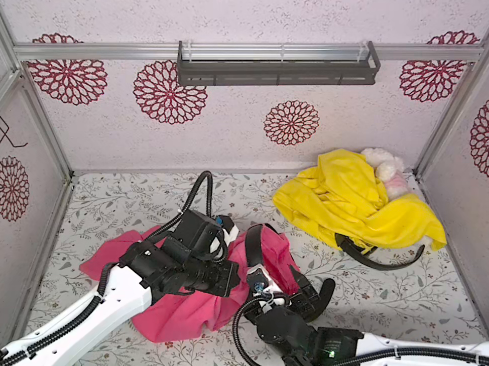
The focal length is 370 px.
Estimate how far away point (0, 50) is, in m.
0.914
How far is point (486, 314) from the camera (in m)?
0.975
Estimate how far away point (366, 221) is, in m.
0.988
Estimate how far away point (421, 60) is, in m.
0.989
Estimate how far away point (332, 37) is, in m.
0.938
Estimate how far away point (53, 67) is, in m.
0.990
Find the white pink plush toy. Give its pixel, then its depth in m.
(388, 168), 1.026 m
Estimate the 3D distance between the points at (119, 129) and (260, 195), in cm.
48.0
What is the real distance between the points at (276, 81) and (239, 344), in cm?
60.2
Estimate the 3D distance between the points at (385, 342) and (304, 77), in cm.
62.9
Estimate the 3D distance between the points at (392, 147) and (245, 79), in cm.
59.5
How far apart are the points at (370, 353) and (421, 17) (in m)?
0.804
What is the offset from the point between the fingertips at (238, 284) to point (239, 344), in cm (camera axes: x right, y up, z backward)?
-0.2, -7.4, 13.6
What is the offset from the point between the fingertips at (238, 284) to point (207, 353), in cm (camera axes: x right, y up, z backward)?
-6.9, -18.2, -10.2
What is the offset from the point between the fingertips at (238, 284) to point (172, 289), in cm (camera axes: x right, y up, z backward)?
-10.4, 3.4, 20.4
